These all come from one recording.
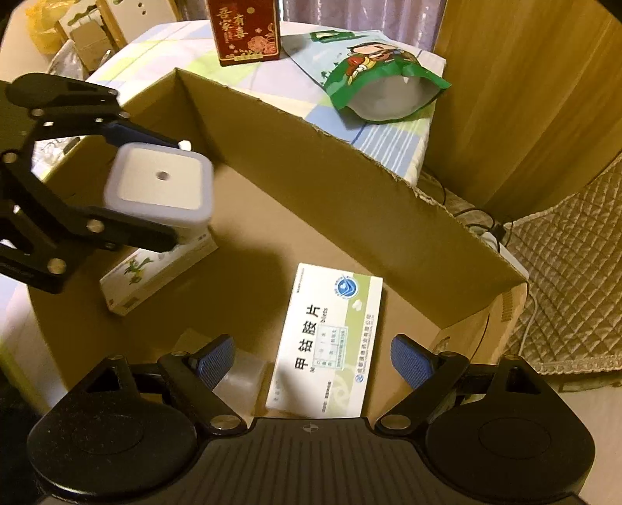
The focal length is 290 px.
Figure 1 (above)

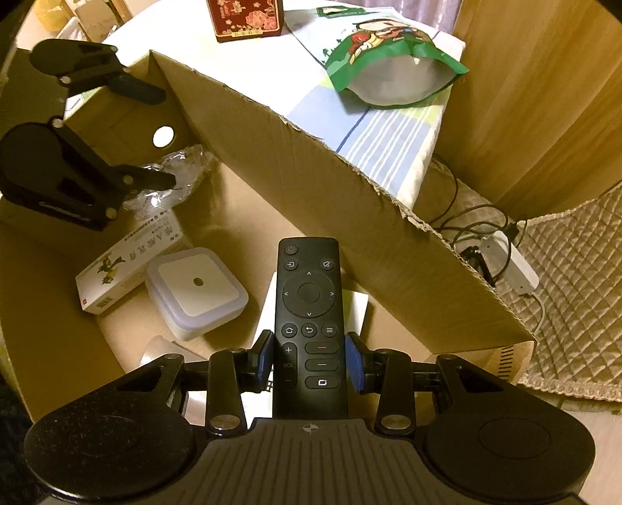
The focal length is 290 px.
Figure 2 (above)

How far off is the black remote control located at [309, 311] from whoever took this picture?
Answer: Roughly 14.2 centimetres
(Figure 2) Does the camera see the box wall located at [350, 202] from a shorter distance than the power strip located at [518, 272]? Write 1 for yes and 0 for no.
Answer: 1
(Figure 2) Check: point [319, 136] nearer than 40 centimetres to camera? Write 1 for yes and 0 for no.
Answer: 1
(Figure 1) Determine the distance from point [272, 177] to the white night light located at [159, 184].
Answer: Roughly 13.0 centimetres
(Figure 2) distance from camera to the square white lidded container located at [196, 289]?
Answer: Roughly 18.7 centimetres
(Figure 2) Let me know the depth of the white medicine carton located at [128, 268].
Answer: Roughly 21.1 centimetres
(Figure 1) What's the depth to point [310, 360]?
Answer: Roughly 20.5 centimetres
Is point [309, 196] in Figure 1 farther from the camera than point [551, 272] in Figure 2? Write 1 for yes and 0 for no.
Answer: 0
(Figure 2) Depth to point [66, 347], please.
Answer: Roughly 15.4 centimetres
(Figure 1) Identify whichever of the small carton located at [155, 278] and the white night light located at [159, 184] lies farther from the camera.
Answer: The small carton
